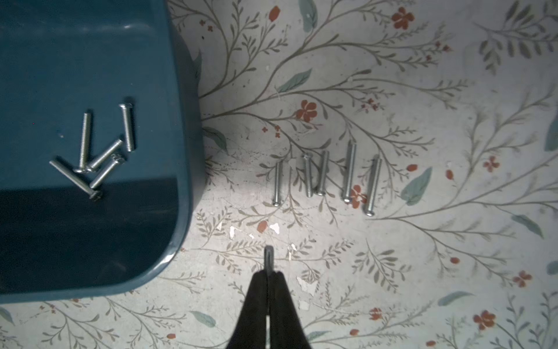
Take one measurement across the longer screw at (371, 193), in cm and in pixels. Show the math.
Physical span: about 4.6 cm
Opposite edges: (368, 215), (377, 155)
Span in pixels = sqrt((377 - 368)^2 + (215 - 155)^2) = 61 px
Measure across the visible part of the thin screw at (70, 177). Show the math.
Physical span: about 4.9 cm
Opposite edges: (49, 162), (99, 198)
Span in pixels = sqrt((99 - 49)^2 + (198 - 162)^2) = 62 px
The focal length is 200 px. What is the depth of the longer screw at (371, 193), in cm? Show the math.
Distance from the camera = focal length * physical span / span in pixels = 200 * 4.6 / 61 = 15.1 cm
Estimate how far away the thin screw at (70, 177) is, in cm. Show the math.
Distance from the camera = focal length * physical span / span in pixels = 200 * 4.9 / 62 = 15.8 cm
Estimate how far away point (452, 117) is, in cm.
15.3
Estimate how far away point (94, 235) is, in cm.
15.8
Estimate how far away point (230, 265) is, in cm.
17.0
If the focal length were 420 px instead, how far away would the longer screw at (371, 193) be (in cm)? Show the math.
Distance from the camera = focal length * physical span / span in pixels = 420 * 4.6 / 61 = 31.7 cm
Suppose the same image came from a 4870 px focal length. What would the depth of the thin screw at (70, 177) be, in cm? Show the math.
Distance from the camera = focal length * physical span / span in pixels = 4870 * 4.9 / 62 = 384.9 cm
